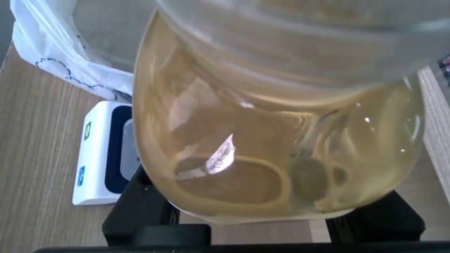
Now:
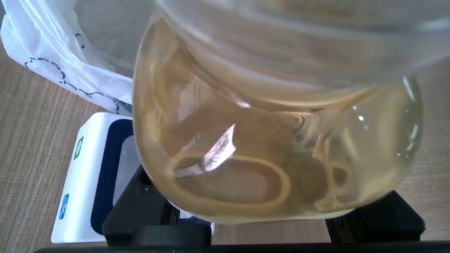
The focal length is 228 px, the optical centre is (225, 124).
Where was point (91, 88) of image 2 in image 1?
[93, 81]
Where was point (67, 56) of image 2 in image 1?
[73, 56]
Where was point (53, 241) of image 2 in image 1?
[74, 203]
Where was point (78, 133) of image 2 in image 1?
[84, 120]
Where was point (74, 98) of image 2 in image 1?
[78, 90]
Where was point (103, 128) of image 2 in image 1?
[107, 114]
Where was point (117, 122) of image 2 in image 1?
[117, 108]
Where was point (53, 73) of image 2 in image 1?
[60, 70]
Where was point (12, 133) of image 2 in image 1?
[31, 121]
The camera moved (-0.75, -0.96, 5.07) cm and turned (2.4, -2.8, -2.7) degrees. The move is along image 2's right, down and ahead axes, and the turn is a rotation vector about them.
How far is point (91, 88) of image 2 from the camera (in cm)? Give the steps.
Same point in image 1: (93, 81)
Lens distortion: small
Corrected for the turn = (93, 81) rotated by (-2.4, 2.8, 2.7) degrees = (110, 86)
Shift in x = 110 - 91 = 19 px
Pixels from centre = 110 - 225 = -115 px
Depth = (focal length × move right - pixels from centre × move ahead) / shift = (228 × (-0.75) - (-115) × 5.07) / 19 = (-171 - (-583.05)) / 19 = 412.05 / 19 = 21.7 cm
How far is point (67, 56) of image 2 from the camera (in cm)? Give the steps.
Same point in image 1: (73, 56)
Lens distortion: small
Corrected for the turn = (73, 56) rotated by (-2.4, 2.8, 2.7) degrees = (93, 62)
Shift in x = 93 - 67 = 26 px
Pixels from centre = 93 - 225 = -132 px
Depth = (focal length × move right - pixels from centre × move ahead) / shift = (228 × (-0.75) - (-132) × 5.07) / 26 = (-171 - (-669.24)) / 26 = 498.24 / 26 = 19.2 cm
